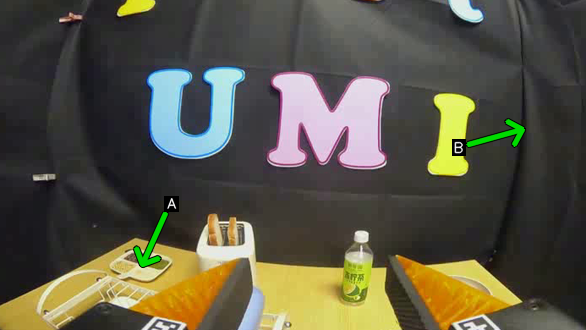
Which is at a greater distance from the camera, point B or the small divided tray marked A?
Point B is further away.

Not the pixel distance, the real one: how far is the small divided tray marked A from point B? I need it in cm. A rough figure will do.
It's about 132 centimeters.

